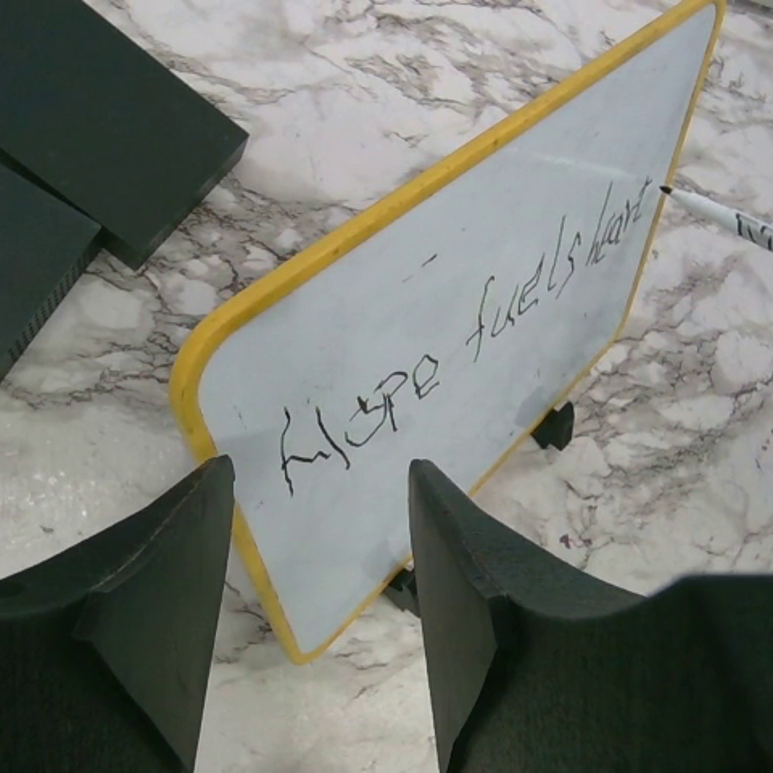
**Hey, can you tell whether the whiteboard seen at (424, 337) is left or right of the gripper in this picture?**
Right.

**Is it true that advancing the gripper 0.097 m would make its fingertips overshoot the whiteboard seen at (424, 337)? Write 1 for yes and 0 for no.**
1

